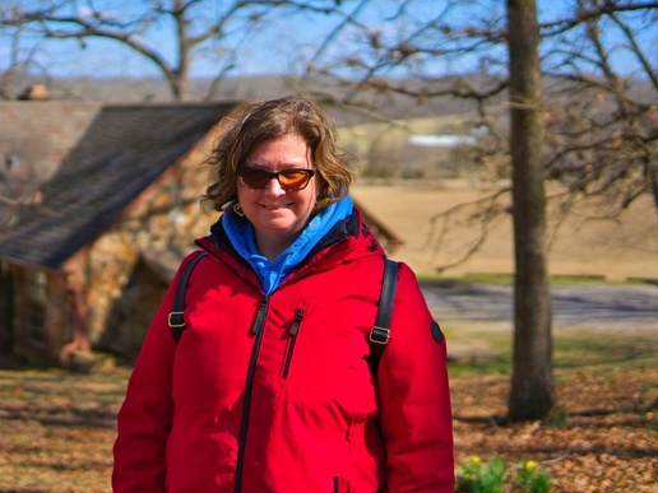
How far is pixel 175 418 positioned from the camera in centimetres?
272

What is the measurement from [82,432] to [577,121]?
7.85m

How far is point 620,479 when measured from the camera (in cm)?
630

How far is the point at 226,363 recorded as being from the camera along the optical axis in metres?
2.59

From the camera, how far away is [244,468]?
254 cm

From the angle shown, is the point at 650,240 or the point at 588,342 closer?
the point at 588,342

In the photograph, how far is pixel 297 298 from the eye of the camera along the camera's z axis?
8.70ft

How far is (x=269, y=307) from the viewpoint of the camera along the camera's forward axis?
2.64 m

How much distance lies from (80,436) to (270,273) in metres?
7.94

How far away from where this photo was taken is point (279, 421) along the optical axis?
2.52m

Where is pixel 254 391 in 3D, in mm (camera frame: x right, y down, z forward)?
(-195, 378, 2560)

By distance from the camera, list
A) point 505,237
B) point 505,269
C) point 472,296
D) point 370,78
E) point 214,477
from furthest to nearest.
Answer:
point 505,237
point 505,269
point 472,296
point 370,78
point 214,477

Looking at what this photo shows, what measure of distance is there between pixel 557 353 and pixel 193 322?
50.2ft

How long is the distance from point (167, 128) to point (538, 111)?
44.0ft

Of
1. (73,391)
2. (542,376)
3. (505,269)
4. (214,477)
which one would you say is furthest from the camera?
(505,269)

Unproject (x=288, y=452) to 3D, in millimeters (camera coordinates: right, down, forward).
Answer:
(-103, 524, 2514)

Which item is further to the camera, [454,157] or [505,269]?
[505,269]

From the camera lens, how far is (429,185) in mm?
63849

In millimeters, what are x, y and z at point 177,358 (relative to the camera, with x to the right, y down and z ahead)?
(-417, 309, 2693)

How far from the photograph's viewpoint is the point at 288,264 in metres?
2.72

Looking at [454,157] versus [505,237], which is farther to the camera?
[505,237]

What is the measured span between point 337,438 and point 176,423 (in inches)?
17.8

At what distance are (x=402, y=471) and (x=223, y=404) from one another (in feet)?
1.65
